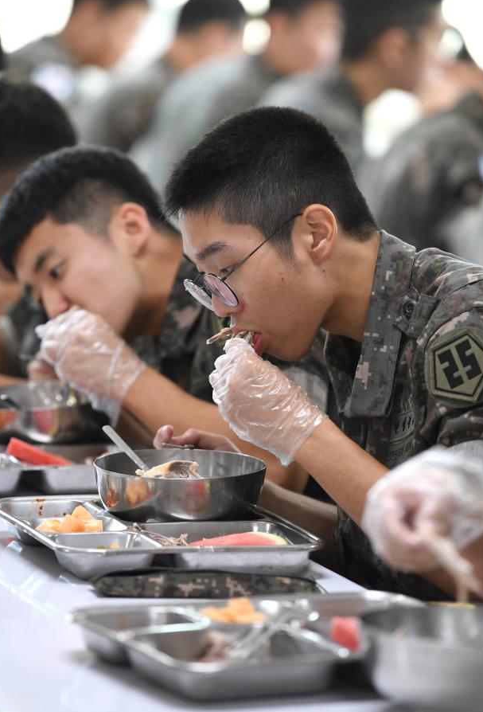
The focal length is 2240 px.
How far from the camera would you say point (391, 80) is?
42.2 ft

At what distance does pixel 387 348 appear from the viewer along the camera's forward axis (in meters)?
4.46

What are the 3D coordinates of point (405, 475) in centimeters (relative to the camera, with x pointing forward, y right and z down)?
(295, 22, 16)

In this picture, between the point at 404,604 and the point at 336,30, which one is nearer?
the point at 404,604

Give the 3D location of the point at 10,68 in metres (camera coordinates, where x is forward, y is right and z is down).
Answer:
(15.62, -1.61, -2.01)

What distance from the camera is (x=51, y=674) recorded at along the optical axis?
301 centimetres

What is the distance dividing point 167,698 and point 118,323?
145 inches

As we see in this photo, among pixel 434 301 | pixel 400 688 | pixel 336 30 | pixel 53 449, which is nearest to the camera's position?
pixel 400 688

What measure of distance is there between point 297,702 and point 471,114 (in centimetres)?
969

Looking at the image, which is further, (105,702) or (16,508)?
(16,508)

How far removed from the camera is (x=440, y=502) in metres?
2.86

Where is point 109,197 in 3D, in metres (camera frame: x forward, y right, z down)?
(6.59, -0.39, -0.47)

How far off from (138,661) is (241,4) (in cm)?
1362

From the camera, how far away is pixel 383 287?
14.6 ft

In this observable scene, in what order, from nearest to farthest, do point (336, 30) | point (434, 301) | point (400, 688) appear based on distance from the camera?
point (400, 688) < point (434, 301) < point (336, 30)

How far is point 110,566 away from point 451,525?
105cm

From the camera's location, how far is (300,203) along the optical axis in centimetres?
440

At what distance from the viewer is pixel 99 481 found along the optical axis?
14.6 ft

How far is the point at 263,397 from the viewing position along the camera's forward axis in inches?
169

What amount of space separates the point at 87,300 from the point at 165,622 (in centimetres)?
335

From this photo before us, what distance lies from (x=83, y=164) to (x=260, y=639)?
3.77m

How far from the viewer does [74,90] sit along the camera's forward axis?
16785mm
